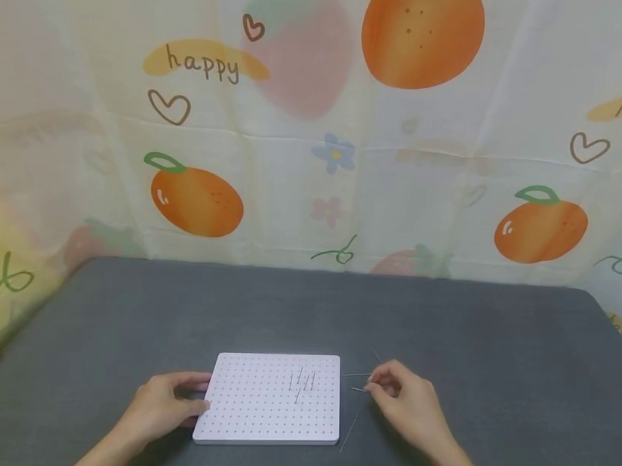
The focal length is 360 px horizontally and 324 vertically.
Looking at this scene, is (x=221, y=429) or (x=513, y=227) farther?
(x=513, y=227)

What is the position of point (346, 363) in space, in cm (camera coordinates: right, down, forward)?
(5.6, 22.5, 56.0)

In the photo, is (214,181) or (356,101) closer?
(356,101)

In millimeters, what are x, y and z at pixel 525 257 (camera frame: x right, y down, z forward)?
(414, 54, 660)

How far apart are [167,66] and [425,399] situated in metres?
0.559

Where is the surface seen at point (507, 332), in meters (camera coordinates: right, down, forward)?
(0.346, 0.196, 0.603)

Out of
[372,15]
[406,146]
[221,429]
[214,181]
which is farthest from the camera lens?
[214,181]

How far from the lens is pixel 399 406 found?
1.341ft

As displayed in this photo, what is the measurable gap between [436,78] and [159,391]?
554 millimetres

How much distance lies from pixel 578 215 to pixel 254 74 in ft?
1.876

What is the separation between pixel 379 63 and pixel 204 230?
1.428 feet

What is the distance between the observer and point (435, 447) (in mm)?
366

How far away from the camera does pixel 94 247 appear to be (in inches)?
29.85

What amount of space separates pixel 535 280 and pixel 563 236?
0.409 feet

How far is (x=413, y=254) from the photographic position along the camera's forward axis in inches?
26.97

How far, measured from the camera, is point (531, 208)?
594 millimetres

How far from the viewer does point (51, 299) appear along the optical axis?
689mm

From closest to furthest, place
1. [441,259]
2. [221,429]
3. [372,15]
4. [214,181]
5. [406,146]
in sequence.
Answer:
[372,15]
[221,429]
[406,146]
[214,181]
[441,259]

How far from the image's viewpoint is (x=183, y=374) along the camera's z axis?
1.595 feet

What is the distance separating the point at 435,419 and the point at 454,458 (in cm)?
4.3

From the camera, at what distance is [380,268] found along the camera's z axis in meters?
0.727

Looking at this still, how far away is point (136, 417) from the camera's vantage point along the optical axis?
40.5cm

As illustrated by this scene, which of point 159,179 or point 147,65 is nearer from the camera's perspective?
point 147,65
